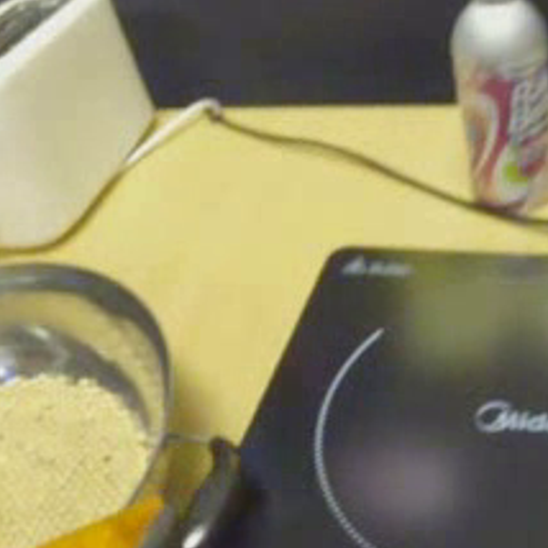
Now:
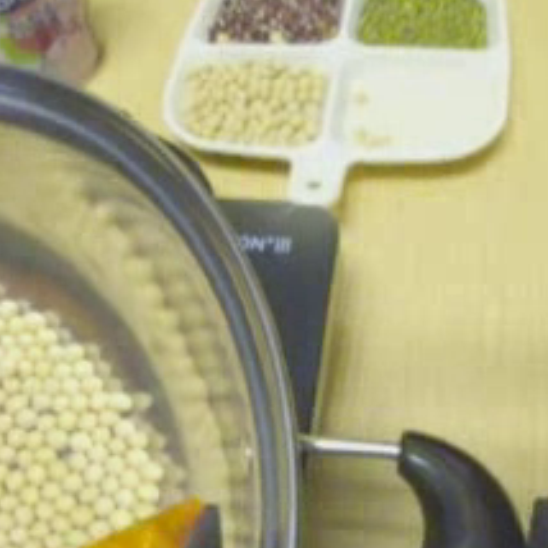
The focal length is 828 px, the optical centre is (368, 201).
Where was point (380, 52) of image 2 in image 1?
out of view
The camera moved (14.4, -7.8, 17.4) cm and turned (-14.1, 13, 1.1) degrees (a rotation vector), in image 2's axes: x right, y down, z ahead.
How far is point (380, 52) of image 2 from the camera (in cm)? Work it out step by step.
In image 1: out of view, so can't triangulate
Depth by eye ≈ 38.7 cm
